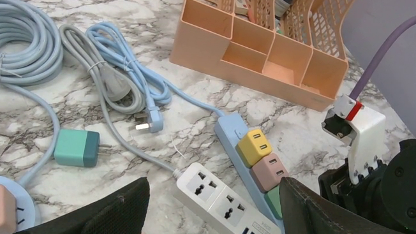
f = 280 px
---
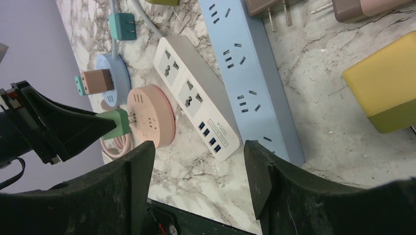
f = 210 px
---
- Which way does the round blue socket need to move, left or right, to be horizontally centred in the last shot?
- right
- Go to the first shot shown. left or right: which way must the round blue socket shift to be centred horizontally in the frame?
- right
